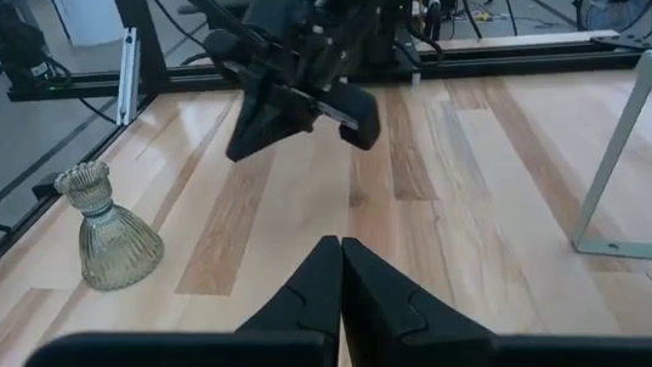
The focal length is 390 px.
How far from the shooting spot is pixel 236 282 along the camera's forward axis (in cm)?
30.6

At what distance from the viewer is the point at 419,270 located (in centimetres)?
30.6

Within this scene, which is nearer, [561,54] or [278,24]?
[278,24]

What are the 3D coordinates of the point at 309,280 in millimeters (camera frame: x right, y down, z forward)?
(-3, 19, 77)

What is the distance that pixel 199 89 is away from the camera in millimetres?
631

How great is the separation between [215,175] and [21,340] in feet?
0.734

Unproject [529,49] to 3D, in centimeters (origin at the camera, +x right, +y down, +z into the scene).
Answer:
(31.1, -20.5, 62.1)

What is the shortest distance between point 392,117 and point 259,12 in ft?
0.793

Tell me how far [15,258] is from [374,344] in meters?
0.401

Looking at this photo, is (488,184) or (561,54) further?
(561,54)

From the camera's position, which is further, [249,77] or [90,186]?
[249,77]

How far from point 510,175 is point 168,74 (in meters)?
0.523

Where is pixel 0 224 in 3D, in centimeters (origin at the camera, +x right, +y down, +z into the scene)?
(-32.1, 4.0, 36.8)

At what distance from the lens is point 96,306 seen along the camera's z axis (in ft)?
0.960

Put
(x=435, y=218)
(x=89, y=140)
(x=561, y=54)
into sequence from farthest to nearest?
1. (x=561, y=54)
2. (x=89, y=140)
3. (x=435, y=218)

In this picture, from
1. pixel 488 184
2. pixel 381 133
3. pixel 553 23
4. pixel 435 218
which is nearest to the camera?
pixel 435 218

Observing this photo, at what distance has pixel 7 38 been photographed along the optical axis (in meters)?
0.574

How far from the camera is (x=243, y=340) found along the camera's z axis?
35 millimetres

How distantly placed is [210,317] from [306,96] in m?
0.195

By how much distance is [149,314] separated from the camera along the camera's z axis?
0.936 feet

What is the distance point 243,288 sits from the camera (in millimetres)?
301

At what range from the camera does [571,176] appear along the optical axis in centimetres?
38.7

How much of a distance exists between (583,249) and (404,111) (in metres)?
0.275
